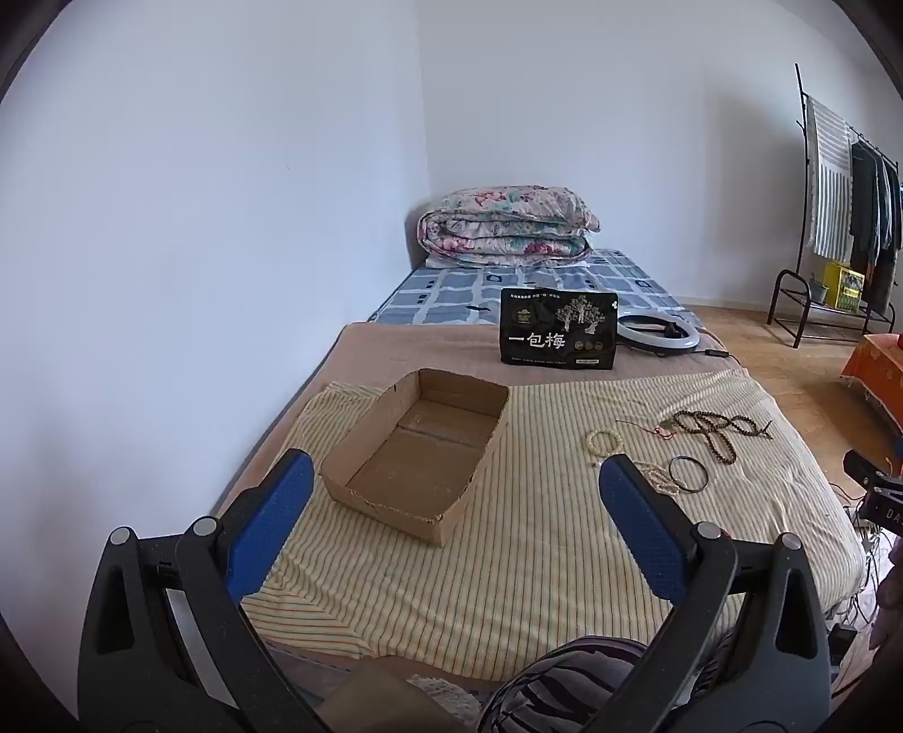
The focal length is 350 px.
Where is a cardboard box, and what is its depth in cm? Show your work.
Pixel: (406, 464)
Edges: (363, 416), (476, 470)
Size in pixels = sqrt((476 - 363)**2 + (470 - 416)**2) = 125 px
True size ~ 17.5 cm
Depth = focal length * true size / size in pixels = 350 * 17.5 / 125 = 49.0 cm
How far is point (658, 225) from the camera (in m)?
1.609
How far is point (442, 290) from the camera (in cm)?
118.2
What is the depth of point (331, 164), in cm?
72.4
